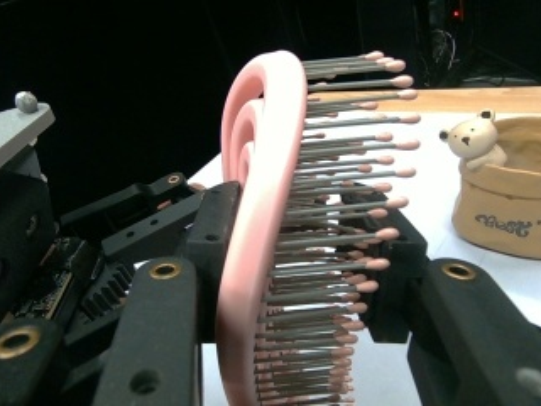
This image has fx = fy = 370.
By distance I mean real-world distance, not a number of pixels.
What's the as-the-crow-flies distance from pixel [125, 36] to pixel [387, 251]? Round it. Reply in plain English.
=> Close to 124 cm.
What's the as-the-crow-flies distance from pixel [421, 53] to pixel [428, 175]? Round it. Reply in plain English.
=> Close to 156 cm.
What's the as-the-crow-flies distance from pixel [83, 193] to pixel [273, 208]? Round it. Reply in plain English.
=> Close to 120 cm.
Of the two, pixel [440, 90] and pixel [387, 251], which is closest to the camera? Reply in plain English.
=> The closer one is pixel [387, 251].
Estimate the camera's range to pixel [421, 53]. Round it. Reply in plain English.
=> Looks like 168 cm.
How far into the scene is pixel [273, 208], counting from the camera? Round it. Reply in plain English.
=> Approximately 7 cm.
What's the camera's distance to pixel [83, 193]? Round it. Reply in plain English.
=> Roughly 112 cm.
